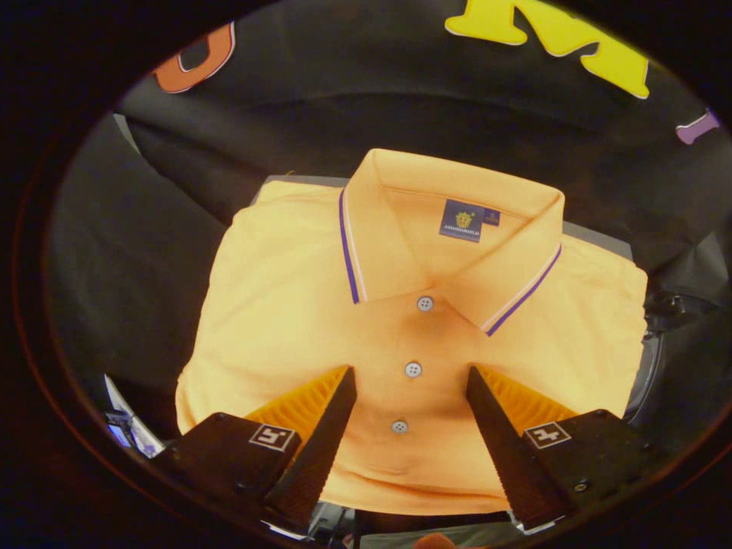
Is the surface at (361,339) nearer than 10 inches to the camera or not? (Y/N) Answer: Y.
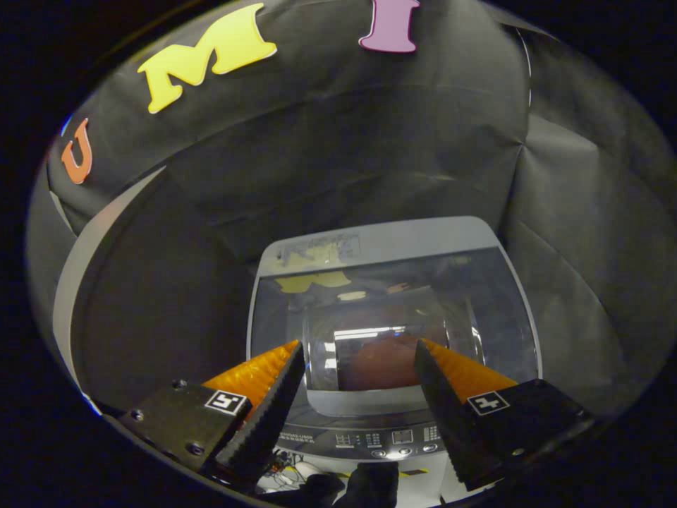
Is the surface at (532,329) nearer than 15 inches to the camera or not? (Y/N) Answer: Y.
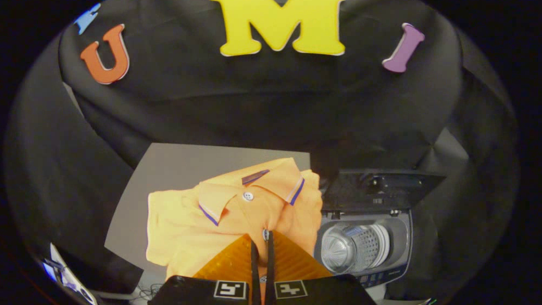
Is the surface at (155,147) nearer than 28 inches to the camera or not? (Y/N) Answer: Y.
